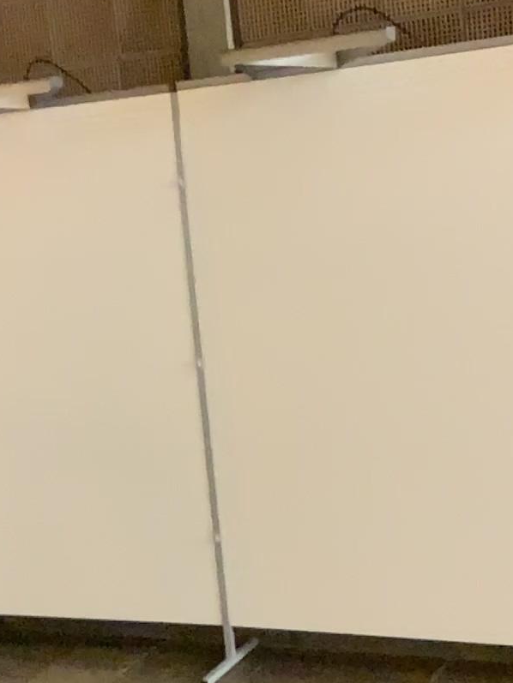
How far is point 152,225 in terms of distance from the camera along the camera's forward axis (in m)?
4.50

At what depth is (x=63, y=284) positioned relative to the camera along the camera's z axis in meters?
4.68

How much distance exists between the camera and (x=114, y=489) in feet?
15.5

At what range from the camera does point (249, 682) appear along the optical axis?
14.6ft

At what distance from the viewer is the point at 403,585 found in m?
4.34

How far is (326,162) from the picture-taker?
4.24 metres

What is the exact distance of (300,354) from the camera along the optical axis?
14.3 ft

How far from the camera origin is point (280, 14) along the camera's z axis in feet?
14.7
